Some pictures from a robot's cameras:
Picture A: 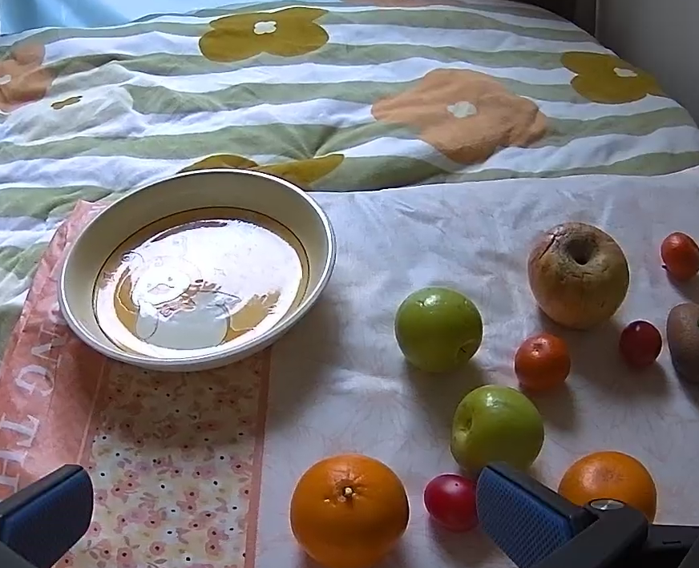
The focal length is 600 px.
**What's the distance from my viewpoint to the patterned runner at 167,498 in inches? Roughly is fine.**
12

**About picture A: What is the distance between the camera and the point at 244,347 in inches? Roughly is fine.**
14

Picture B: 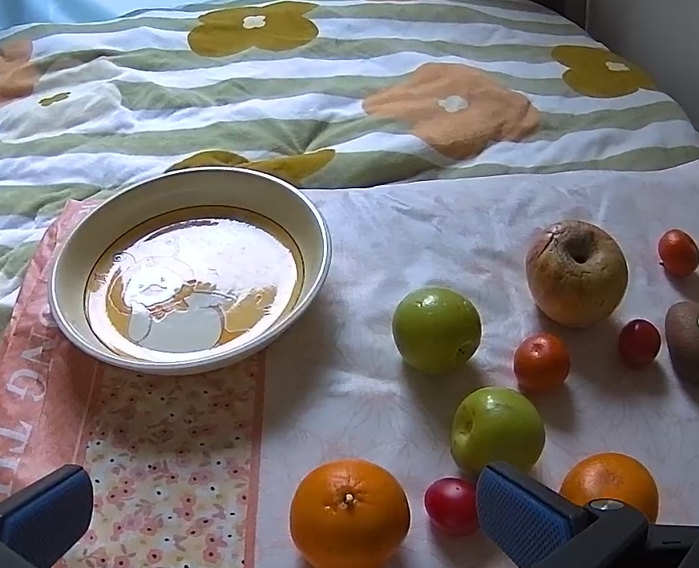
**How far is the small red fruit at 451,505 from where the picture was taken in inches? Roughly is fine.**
12

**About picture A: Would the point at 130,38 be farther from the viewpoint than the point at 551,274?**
yes

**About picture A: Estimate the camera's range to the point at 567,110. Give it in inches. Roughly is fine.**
39

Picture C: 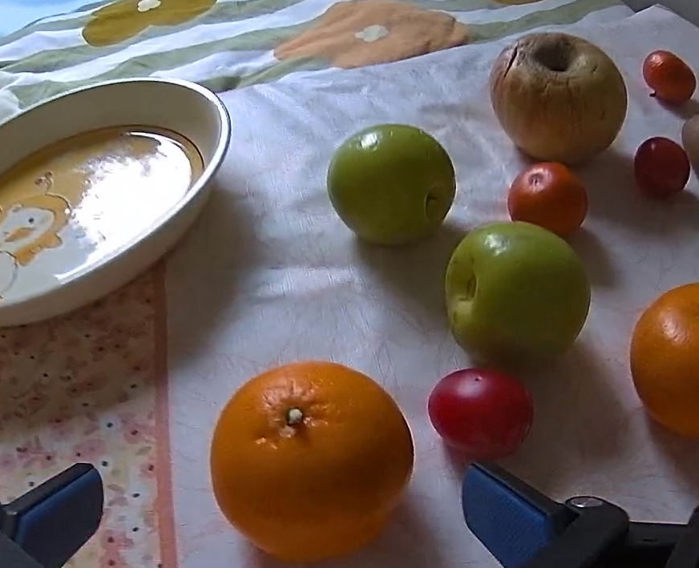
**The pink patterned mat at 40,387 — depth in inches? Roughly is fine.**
9

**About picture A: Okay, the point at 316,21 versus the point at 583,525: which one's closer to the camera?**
point at 583,525

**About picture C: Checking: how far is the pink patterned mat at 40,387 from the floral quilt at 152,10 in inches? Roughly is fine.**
39

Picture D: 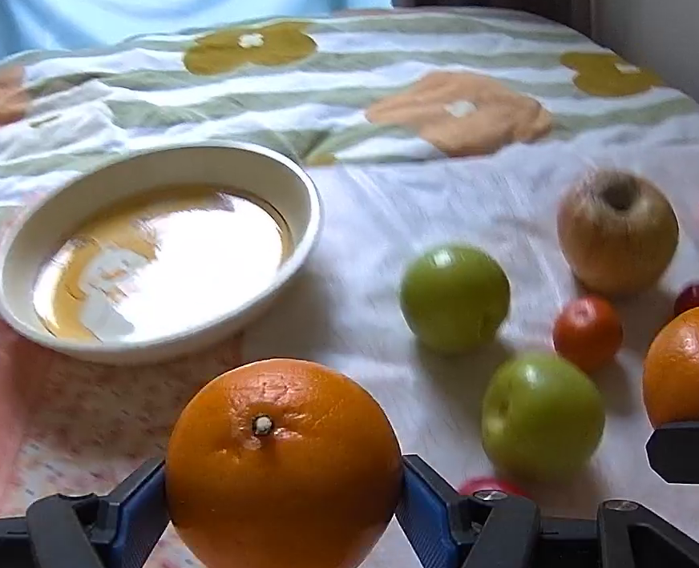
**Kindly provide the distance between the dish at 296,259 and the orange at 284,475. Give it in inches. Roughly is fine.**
8

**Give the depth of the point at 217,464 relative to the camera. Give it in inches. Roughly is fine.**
5

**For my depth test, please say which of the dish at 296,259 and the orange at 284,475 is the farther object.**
dish

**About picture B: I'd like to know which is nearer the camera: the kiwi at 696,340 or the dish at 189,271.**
kiwi

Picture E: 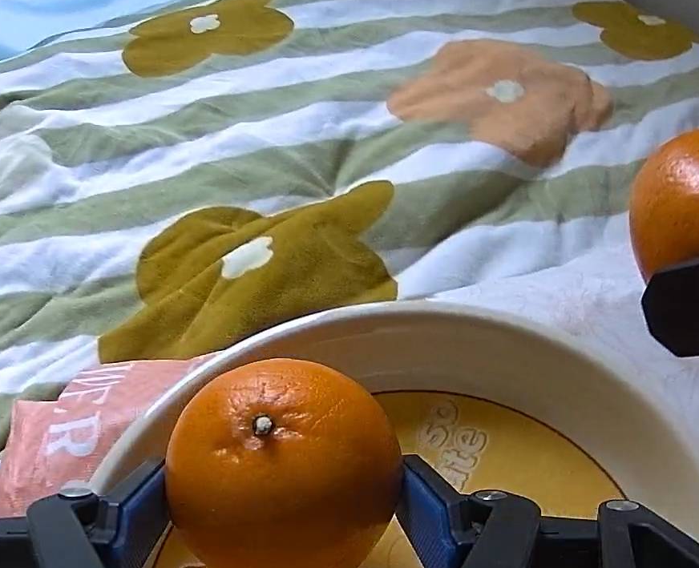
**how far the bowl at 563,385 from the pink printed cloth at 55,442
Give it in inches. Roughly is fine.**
7

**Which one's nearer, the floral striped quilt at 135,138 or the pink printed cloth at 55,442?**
pink printed cloth

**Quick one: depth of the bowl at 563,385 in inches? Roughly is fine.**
7

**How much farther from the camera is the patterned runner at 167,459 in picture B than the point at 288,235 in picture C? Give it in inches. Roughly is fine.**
2

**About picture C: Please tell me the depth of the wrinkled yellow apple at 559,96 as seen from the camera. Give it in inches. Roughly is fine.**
11

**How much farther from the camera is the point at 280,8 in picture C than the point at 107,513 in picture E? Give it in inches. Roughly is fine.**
34

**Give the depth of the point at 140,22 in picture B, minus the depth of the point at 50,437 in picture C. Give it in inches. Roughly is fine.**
37

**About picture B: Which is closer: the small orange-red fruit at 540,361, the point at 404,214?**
small orange-red fruit at 540,361

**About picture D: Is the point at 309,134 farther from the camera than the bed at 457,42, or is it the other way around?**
bed at 457,42

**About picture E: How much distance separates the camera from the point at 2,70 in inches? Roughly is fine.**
32

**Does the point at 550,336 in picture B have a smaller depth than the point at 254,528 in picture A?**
no

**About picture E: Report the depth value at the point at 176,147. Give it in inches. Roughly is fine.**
26

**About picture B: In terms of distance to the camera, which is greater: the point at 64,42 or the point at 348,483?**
point at 64,42

